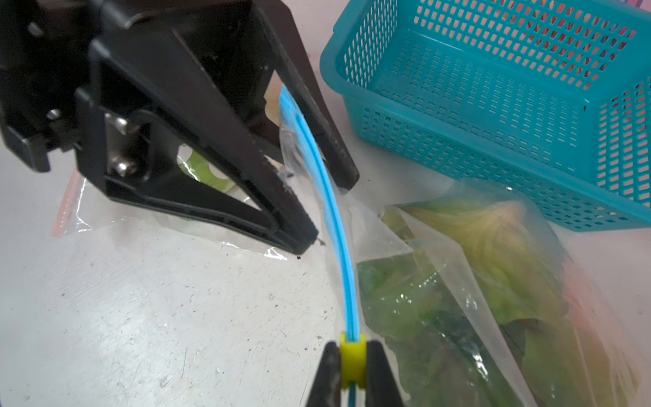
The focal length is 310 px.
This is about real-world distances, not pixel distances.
The spot at pixel (95, 93) and the spot at pixel (552, 194) are 33.7cm apart.
A string stretched from the spot at pixel (69, 102) to the spot at pixel (646, 15) would measure 52.1cm.
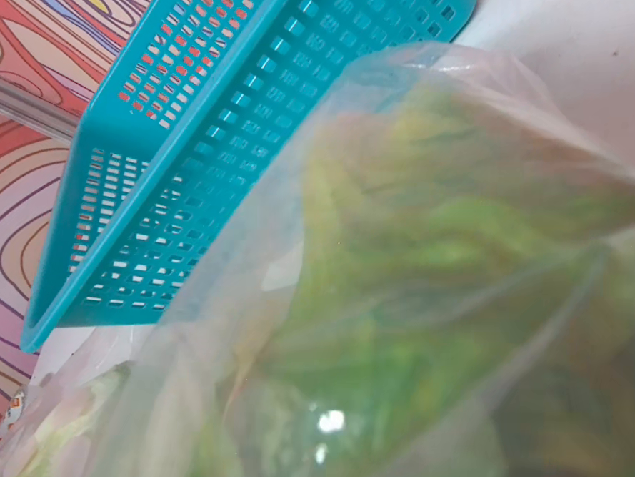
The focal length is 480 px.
The spot at pixel (52, 58) and the spot at pixel (386, 30) are 65.4cm apart.
A string stretched from the spot at pixel (150, 179) to the spot at pixel (108, 323) would measure 12.2cm.
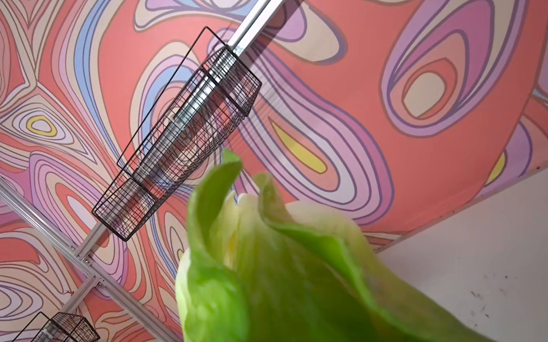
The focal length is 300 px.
The spot at pixel (533, 277) and the spot at pixel (403, 51) are 32.8cm apart.
A string stretched from the spot at pixel (18, 320) to the spot at pixel (151, 213) would measure 49.5cm.
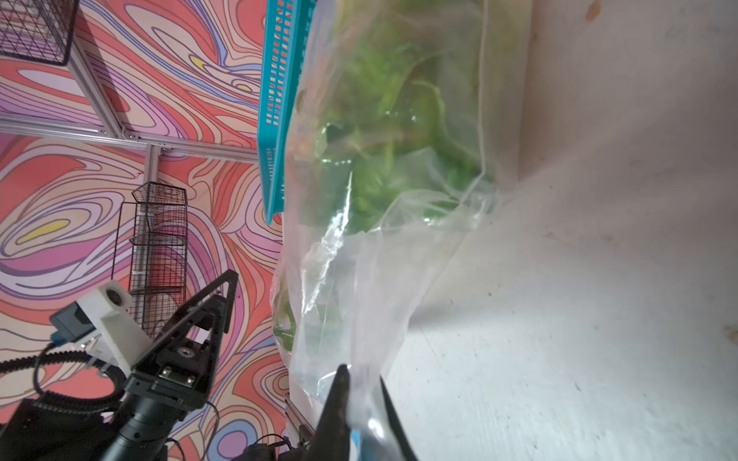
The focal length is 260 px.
The spot at pixel (57, 402) and the spot at pixel (144, 340) are 7.2cm apart.
A string stretched from the spot at pixel (266, 439) to the spot at pixel (492, 316) would measure 82.5cm.
